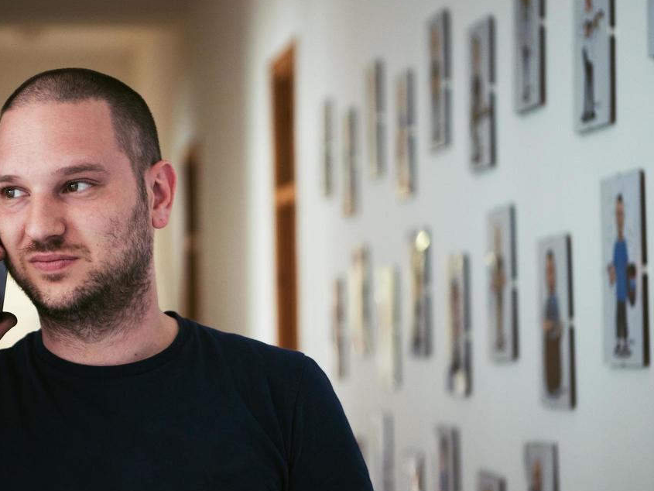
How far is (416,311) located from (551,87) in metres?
1.27

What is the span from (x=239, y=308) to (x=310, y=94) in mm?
2301

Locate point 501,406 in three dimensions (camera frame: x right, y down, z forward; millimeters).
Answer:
(462, 425, 3227)

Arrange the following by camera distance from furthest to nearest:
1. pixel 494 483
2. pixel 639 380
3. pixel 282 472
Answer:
pixel 494 483 → pixel 639 380 → pixel 282 472

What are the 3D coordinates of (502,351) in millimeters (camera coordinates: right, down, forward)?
(455, 276, 3166)

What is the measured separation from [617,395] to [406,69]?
178 cm

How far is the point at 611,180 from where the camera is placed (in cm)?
251

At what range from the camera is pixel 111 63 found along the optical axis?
1258 centimetres

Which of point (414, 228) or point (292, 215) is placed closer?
point (414, 228)

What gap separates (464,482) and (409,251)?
860 mm

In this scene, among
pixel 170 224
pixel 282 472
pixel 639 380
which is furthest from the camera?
pixel 170 224

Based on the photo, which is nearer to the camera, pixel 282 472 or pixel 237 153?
pixel 282 472

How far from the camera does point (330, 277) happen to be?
517 cm

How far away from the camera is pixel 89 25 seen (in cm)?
926

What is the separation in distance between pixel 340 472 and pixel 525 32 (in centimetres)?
166

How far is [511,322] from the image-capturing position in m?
3.10

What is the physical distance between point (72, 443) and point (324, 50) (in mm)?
3831

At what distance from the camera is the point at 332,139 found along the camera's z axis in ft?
16.9

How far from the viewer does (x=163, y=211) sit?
5.81 feet

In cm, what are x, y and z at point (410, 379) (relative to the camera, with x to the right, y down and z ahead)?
(28, 45, 407)

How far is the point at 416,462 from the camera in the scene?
13.0ft

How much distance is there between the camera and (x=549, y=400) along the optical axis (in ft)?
9.38

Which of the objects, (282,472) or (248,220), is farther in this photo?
(248,220)
